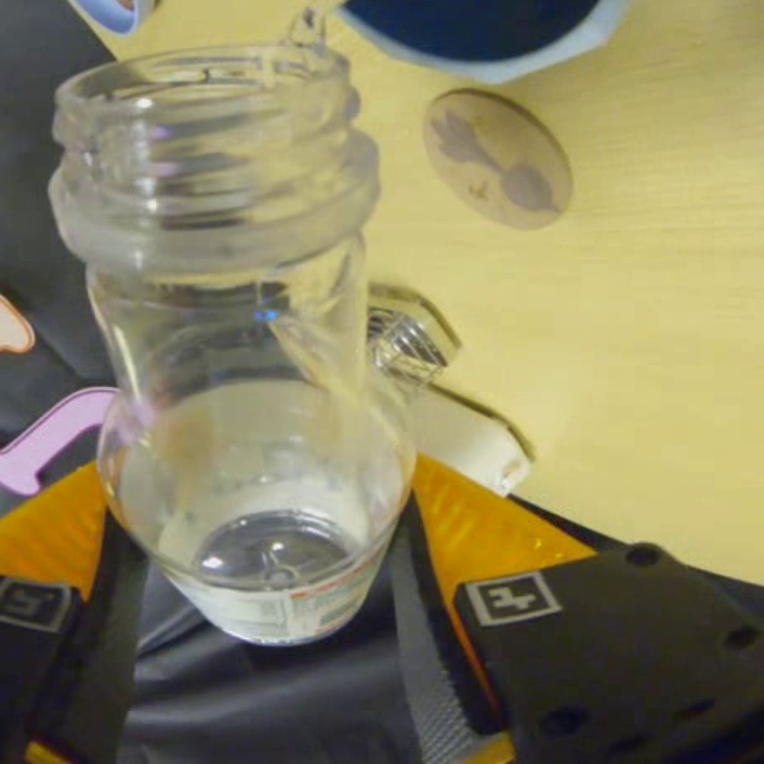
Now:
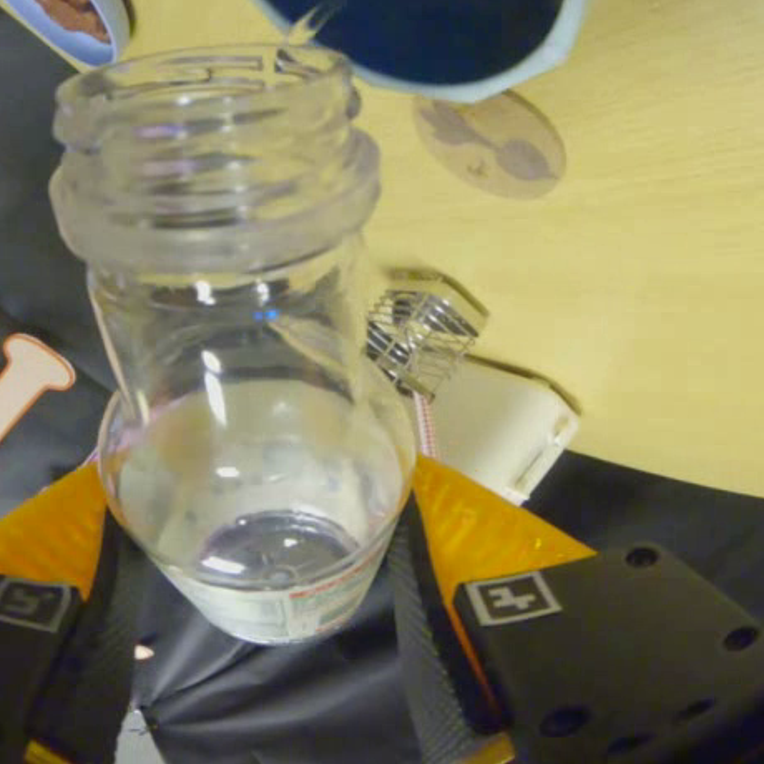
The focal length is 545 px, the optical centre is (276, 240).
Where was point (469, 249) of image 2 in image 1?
[454, 275]
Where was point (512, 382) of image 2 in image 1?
[471, 418]
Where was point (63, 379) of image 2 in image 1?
[22, 342]
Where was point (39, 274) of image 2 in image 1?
[19, 233]
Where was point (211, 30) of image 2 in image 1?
[235, 7]
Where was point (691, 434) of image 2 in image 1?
[642, 497]
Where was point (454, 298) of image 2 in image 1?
[429, 323]
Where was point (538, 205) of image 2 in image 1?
[534, 237]
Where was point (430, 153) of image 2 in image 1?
[433, 167]
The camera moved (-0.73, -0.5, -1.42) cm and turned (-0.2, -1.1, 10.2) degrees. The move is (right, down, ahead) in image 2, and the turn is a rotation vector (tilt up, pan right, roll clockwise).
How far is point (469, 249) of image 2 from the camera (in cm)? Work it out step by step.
In image 1: (454, 275)
Lens distortion: too large to triangulate
Depth by eye ≈ 35.1 cm
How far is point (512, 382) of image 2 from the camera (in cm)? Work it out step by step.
In image 1: (471, 418)
Lens distortion: too large to triangulate
Depth by eye ≈ 43.3 cm
